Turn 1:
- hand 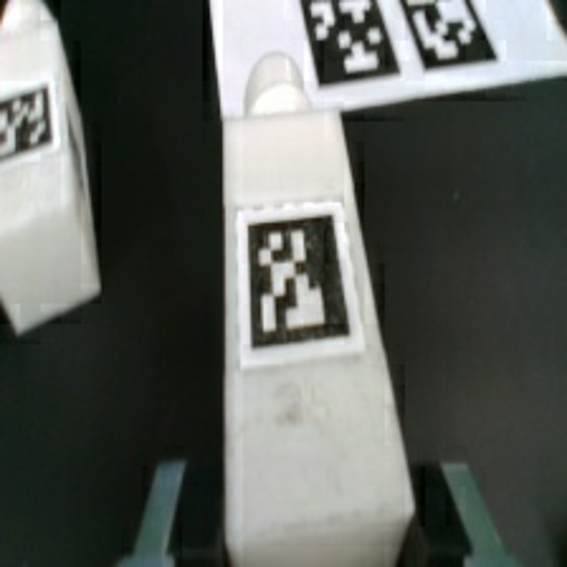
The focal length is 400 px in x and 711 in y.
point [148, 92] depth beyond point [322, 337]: 4.8 inches
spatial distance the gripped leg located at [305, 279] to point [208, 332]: 3.3 inches
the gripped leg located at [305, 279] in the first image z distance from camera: 3.2 inches
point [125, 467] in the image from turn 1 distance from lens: 5.4 inches
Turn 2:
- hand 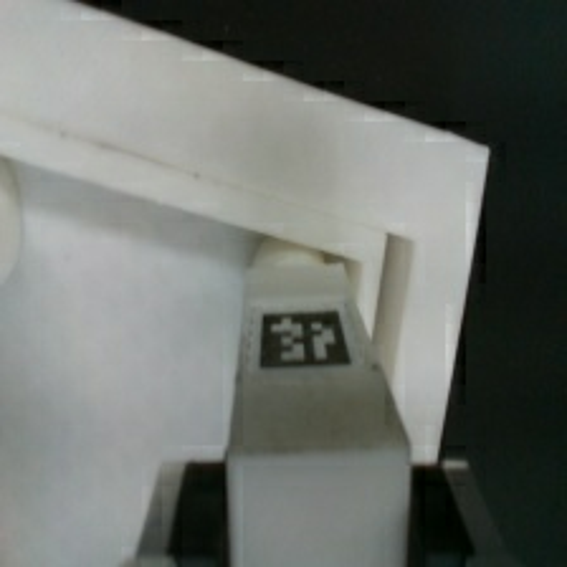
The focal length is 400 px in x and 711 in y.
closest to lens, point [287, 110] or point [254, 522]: point [254, 522]
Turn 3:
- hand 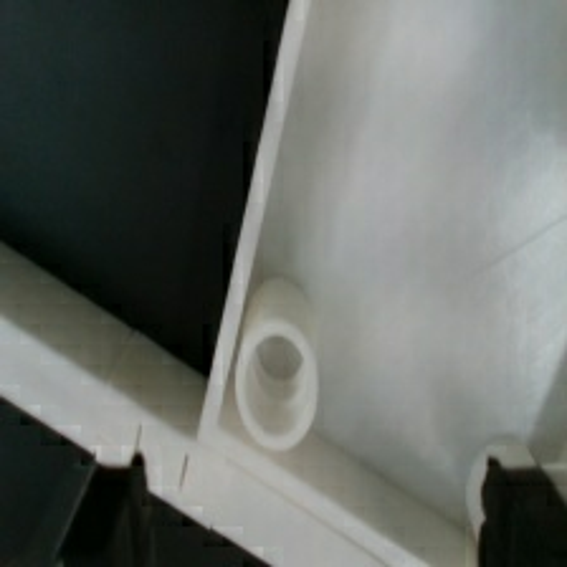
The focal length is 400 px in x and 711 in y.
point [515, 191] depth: 6.6 inches
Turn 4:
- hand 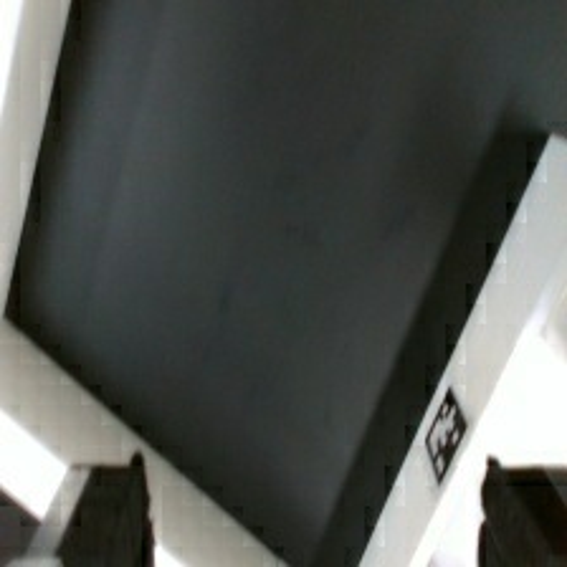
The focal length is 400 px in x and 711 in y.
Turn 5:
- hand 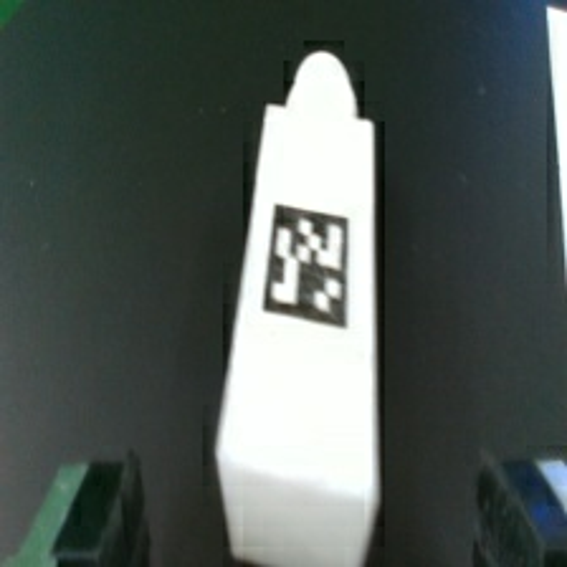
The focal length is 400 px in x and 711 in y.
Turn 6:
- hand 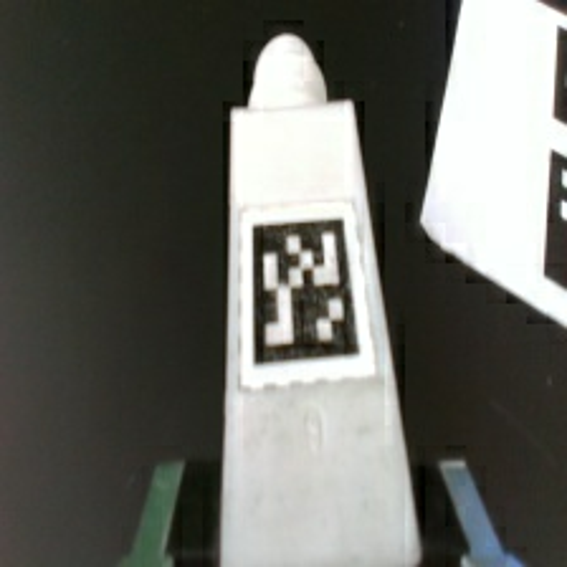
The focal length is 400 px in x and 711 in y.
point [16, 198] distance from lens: 6.7 inches
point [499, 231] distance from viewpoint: 6.7 inches
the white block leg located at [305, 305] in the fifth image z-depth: 3.6 inches
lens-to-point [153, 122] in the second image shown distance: 4.6 inches
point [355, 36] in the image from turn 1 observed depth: 9.0 inches
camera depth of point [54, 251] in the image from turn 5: 5.4 inches
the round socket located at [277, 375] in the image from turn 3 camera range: 7.2 inches
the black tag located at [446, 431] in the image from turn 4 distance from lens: 6.9 inches
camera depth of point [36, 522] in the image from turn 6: 5.0 inches
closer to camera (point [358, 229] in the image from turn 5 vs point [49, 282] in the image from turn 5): point [358, 229] in the image from turn 5
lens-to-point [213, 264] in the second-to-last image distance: 5.3 inches
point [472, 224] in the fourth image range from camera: 6.9 inches
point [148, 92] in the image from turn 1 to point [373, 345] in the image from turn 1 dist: 6.4 inches
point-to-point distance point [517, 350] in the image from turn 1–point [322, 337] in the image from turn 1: 4.9 inches
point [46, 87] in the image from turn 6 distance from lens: 7.6 inches
